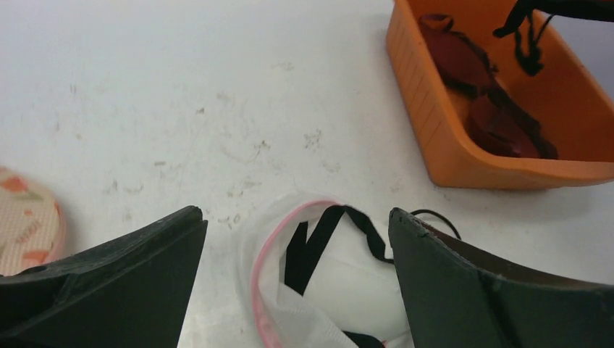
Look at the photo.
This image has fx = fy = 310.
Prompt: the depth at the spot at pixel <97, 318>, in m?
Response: approximately 0.074 m

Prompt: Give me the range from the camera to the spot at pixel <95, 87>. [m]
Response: approximately 0.395 m

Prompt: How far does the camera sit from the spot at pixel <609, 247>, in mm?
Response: approximately 438 mm

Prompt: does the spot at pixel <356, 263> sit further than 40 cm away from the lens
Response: no

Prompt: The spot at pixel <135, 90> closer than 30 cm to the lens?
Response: no

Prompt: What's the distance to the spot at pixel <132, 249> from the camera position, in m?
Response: approximately 0.091 m

